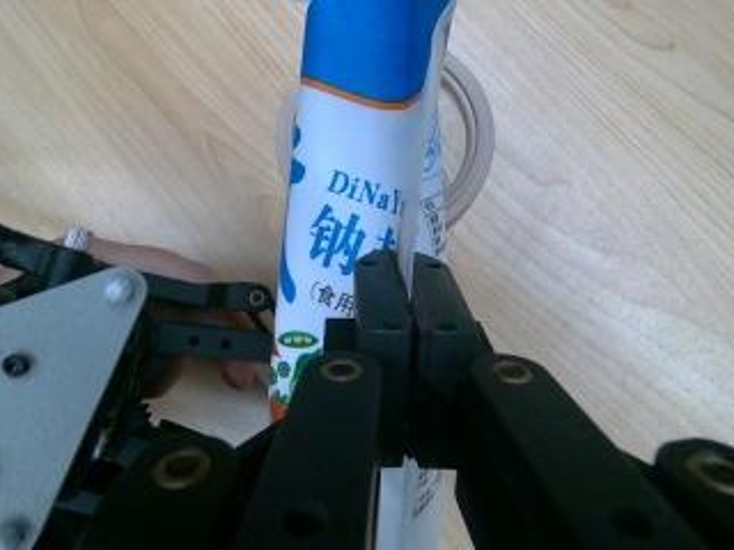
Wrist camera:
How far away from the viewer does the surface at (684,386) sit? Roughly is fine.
About 259mm.
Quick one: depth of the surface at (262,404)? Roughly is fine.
About 266mm.
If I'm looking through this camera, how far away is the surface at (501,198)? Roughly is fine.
About 271mm.
